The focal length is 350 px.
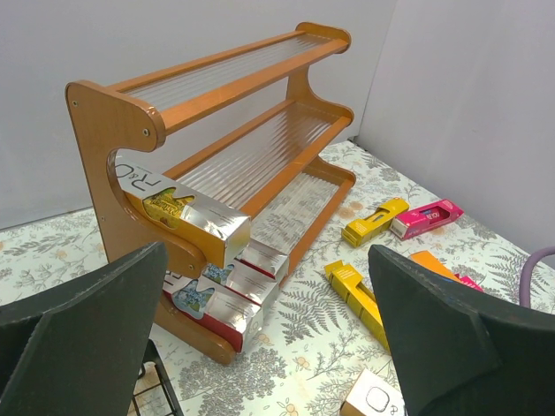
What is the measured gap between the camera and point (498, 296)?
1.895ft

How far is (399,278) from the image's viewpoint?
0.384 feet

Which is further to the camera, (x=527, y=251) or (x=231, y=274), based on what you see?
(x=527, y=251)

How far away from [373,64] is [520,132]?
37.5 cm

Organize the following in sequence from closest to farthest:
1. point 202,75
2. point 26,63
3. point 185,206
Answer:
1. point 185,206
2. point 202,75
3. point 26,63

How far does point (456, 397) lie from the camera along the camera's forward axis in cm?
8.2

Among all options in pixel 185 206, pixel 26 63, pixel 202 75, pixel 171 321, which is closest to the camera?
pixel 185 206

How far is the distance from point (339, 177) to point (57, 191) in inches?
21.82

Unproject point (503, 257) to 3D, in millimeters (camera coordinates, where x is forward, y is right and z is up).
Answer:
(659, 428, -94)

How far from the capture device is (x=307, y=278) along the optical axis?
0.556 meters

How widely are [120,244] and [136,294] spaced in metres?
0.304

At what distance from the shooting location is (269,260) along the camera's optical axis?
1.604ft

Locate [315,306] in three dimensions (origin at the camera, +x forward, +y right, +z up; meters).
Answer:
(0.515, 0.056, -0.147)

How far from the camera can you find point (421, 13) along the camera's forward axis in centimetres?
76.2

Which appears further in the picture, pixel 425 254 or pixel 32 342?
pixel 425 254

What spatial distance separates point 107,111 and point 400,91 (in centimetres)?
74.9

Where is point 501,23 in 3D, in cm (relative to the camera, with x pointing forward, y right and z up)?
(64.8, 41.6, 34.3)

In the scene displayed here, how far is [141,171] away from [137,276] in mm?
297

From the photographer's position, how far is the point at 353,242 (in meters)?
0.624

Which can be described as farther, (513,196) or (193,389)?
(513,196)

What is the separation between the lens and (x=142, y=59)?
556 millimetres

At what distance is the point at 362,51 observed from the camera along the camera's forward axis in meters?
0.831

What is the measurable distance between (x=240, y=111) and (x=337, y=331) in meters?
0.463
